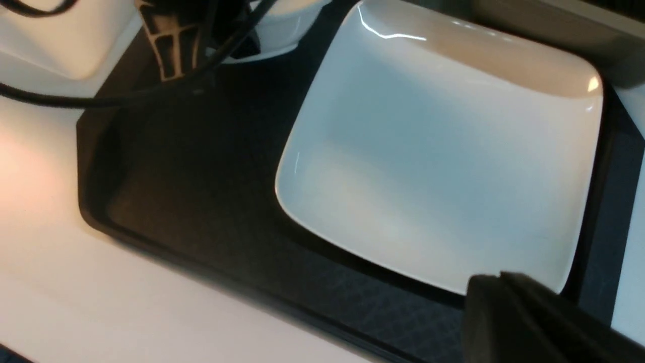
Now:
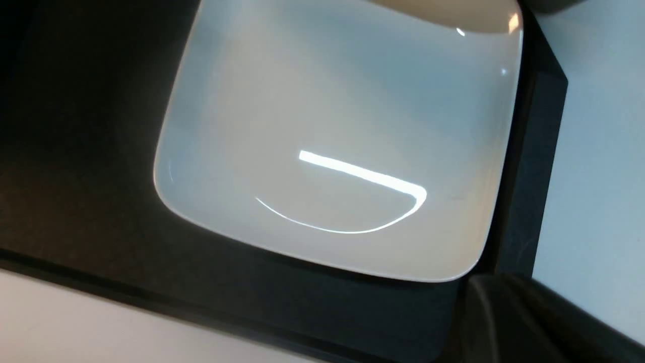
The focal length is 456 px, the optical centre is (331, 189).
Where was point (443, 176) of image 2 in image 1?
[527, 213]
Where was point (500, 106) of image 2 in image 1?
[581, 157]
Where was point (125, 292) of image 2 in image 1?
[235, 280]
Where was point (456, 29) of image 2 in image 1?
[541, 90]
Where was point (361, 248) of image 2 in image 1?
[448, 268]
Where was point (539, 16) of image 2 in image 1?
[618, 89]
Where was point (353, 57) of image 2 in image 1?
[449, 105]
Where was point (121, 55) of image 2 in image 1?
[256, 88]
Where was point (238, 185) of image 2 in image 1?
[342, 201]
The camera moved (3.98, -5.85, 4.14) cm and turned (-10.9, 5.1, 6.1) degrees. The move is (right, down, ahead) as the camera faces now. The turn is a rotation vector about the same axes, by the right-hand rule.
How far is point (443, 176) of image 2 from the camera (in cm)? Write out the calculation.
Same point in image 1: (527, 213)
Lens distortion: small
With the camera's turn undone = (527, 213) rotated by (10.9, -5.1, -6.1) degrees = (479, 108)
Parallax in y = 108 - 176 = -68 px
Pixels from centre = 108 - 189 = -81 px
Depth = (focal length * move down - pixels from centre * move ahead) / parallax = (456 * (-5.85) - (-81) * 4.14) / (-68) = (-2667.6 - (-335.34)) / (-68) = -2332.26 / (-68) = 34.3 cm
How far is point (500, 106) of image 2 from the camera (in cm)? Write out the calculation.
Same point in image 1: (581, 157)
Lens distortion: small
With the camera's turn undone = (581, 157) rotated by (10.9, -5.1, -6.1) degrees = (529, 47)
Parallax in y = 47 - 106 = -59 px
Pixels from centre = 47 - 189 = -142 px
Depth = (focal length * move down - pixels from centre * move ahead) / parallax = (456 * (-5.85) - (-142) * 4.14) / (-59) = (-2667.6 - (-587.88)) / (-59) = -2079.72 / (-59) = 35.2 cm
